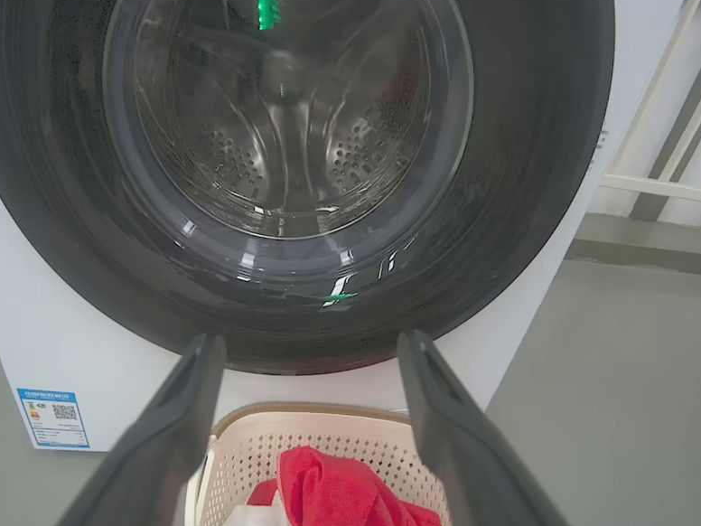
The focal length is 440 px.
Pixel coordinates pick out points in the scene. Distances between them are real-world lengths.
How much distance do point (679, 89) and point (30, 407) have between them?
1.749 m

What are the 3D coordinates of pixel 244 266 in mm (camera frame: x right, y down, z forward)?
(-107, 4, 441)

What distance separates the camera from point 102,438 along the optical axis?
1.622ft

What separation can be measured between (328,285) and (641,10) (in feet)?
1.092

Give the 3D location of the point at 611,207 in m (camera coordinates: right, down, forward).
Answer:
(0.863, -0.181, 1.543)

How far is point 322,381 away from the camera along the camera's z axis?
20.95 inches

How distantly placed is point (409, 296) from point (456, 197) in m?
0.104

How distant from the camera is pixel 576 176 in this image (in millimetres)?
379

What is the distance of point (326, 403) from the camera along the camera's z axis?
21.49 inches

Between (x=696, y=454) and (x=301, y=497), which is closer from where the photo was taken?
(x=301, y=497)

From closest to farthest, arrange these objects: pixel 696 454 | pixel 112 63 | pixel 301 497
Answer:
pixel 112 63 < pixel 301 497 < pixel 696 454

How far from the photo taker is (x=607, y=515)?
0.694 meters

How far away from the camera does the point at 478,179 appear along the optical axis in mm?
412

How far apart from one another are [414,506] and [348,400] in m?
0.146

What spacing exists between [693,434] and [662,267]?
2.790 ft

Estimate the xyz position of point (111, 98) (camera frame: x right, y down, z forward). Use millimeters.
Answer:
(-186, -129, 338)

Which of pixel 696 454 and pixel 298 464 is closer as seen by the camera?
pixel 298 464

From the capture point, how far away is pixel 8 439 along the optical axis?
0.512 m

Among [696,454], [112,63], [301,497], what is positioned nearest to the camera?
[112,63]

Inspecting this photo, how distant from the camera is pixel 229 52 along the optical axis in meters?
0.372

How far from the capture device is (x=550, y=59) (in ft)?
1.163

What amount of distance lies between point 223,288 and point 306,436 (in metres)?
0.236
